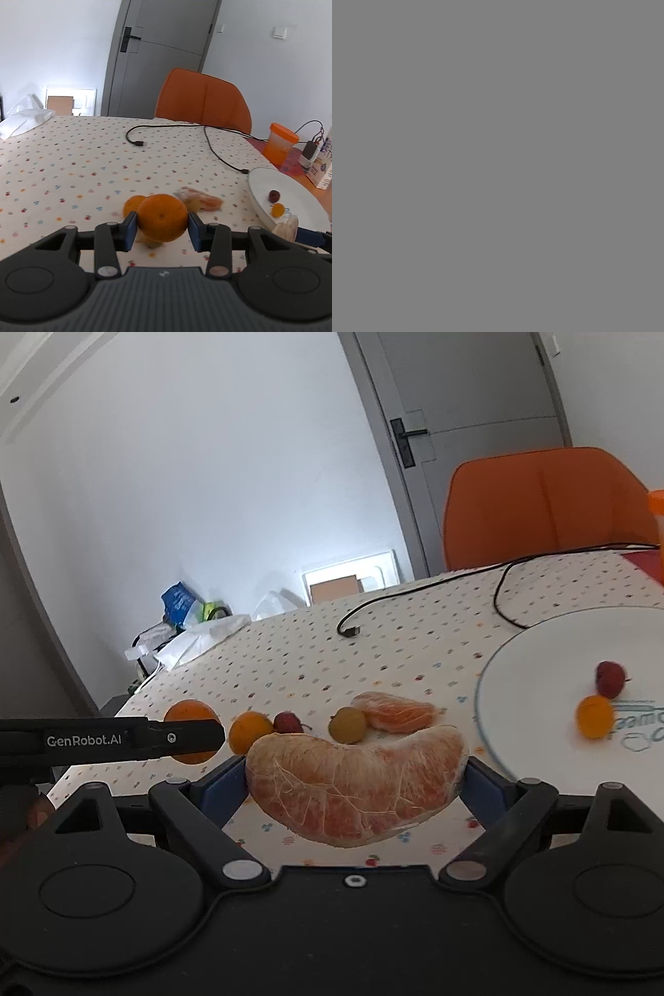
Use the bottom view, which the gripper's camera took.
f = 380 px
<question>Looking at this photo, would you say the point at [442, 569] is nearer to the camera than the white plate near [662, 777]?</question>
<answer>no</answer>
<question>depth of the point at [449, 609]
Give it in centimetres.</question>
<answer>~42.6 centimetres</answer>
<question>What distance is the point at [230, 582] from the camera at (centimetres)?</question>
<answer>~198.6 centimetres</answer>
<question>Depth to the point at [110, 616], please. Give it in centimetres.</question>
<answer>~227.8 centimetres</answer>
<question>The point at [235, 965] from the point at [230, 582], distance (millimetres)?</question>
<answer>~2078 millimetres</answer>
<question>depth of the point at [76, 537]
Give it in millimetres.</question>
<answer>~2021 millimetres</answer>
